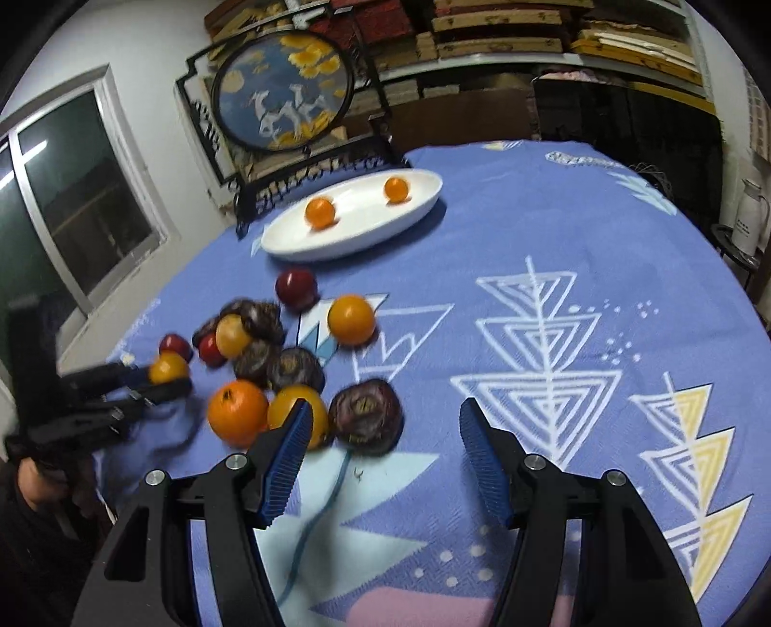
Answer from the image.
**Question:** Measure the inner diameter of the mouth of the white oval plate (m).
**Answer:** 0.246

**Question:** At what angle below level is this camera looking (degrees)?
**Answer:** 38

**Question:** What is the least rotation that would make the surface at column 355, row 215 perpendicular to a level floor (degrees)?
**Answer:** 87

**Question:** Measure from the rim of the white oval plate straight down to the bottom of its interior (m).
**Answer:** 0.034

